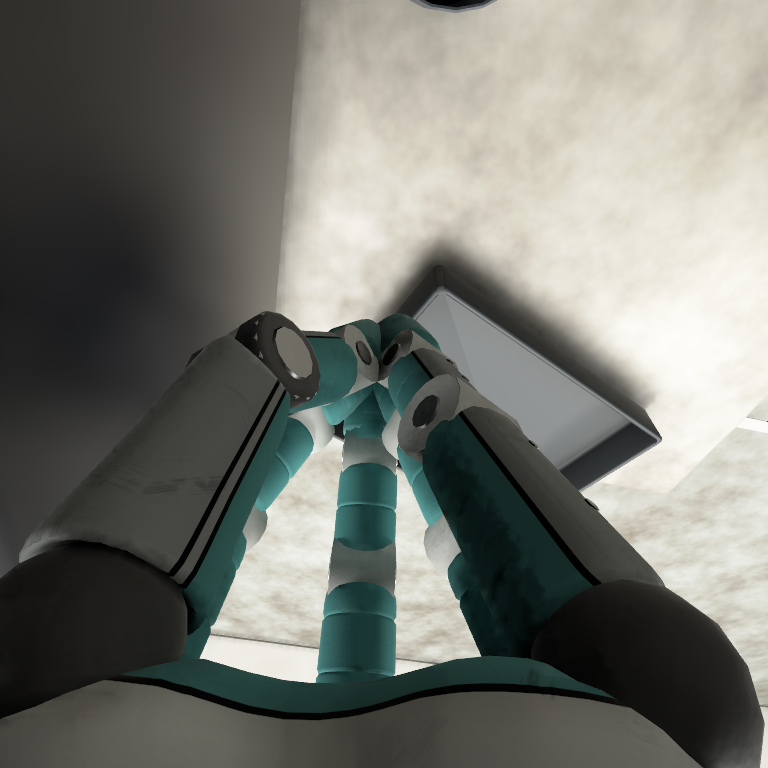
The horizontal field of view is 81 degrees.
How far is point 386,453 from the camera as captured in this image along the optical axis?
0.444 ft

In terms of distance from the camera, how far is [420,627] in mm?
2859

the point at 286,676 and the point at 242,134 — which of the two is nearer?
the point at 242,134

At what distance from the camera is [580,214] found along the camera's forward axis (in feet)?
1.305

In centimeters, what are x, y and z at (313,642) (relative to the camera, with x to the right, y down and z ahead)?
(-47.8, 175.3, 306.1)

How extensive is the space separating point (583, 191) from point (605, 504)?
195.6 centimetres

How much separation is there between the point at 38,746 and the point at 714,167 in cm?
49.3

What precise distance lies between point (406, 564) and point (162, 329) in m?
2.439

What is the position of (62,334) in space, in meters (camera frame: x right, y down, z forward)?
(-0.078, -0.012, 0.109)

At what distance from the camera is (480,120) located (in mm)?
356

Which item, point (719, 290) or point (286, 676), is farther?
point (286, 676)

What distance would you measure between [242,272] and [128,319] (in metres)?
0.139

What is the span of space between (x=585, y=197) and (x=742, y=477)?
6.747 ft

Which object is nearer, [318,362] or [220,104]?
[318,362]

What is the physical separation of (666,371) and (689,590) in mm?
2634

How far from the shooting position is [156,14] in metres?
0.123

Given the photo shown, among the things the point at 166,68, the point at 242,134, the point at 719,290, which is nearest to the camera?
the point at 166,68

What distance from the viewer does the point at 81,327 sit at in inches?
4.58

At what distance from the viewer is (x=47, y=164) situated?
9.3cm

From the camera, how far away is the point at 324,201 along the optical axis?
39.9 centimetres

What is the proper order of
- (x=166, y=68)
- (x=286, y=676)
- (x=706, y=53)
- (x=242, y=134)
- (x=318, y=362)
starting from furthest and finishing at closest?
(x=286, y=676) > (x=706, y=53) > (x=242, y=134) > (x=166, y=68) > (x=318, y=362)

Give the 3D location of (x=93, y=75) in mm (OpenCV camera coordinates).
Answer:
(-66, -70, 102)

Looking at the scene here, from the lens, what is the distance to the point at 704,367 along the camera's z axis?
1.624 feet
